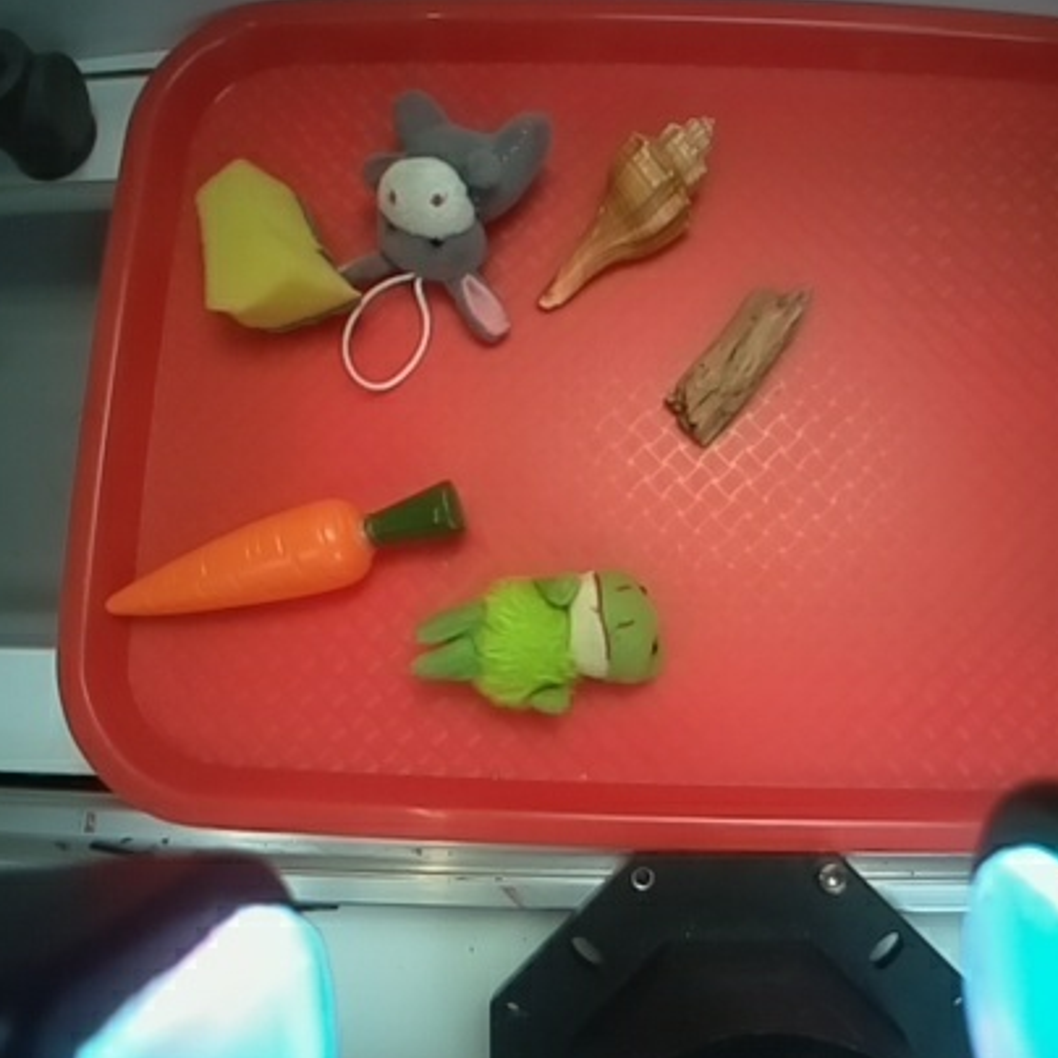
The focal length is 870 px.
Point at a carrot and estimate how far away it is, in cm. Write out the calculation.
Pixel: (299, 551)
Endpoints: (108, 600), (459, 512)
Span in pixels = √((459 - 108)² + (600 - 512)²) = 362 px
Real span ≈ 12.7 cm
Distance = focal length · real span / span in pixels = 870 · 12.7 / 362 = 30.5 cm
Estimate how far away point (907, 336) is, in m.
0.322
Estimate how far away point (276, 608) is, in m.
0.303
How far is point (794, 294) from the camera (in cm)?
31.8
